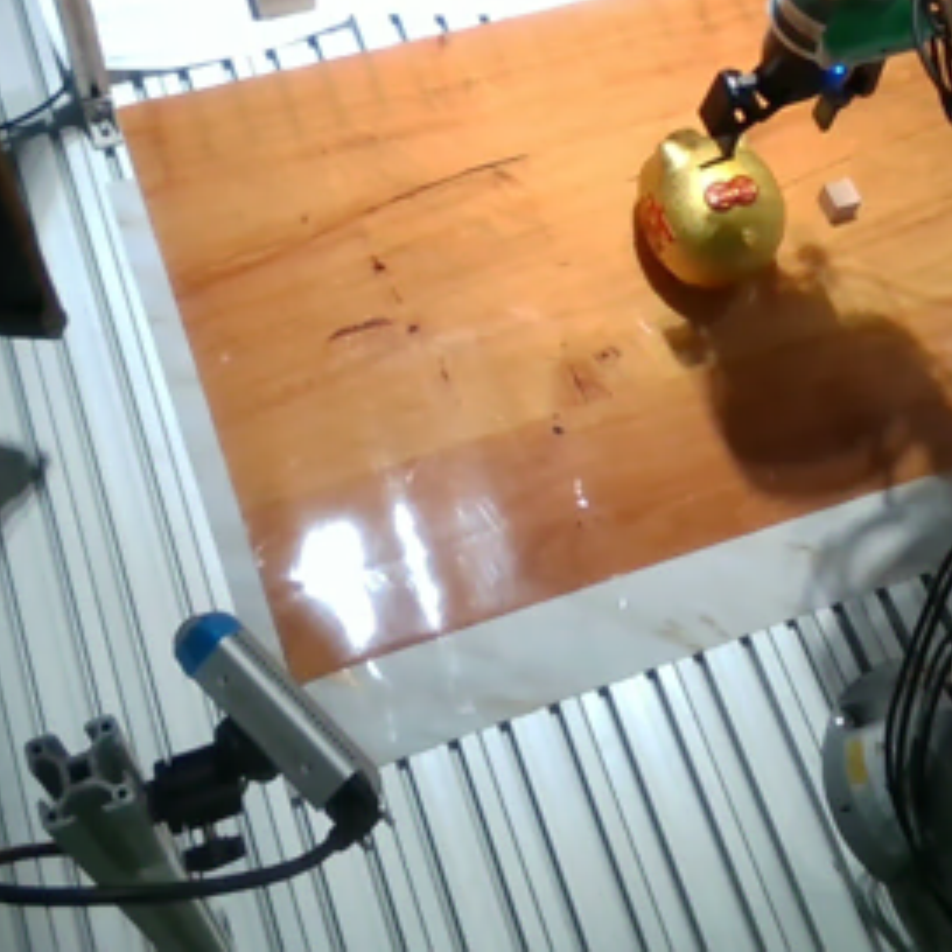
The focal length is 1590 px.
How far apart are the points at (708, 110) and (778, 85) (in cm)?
6.3
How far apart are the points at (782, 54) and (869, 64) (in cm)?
10.6
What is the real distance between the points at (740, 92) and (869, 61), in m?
0.121
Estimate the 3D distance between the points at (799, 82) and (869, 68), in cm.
8.8
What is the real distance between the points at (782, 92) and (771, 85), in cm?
1.7
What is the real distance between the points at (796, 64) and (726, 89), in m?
0.064
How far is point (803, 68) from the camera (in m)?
1.200
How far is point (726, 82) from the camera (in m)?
1.239
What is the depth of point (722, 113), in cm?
125.3
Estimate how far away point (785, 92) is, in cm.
125.2
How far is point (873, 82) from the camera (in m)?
1.289
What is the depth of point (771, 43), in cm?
121.7
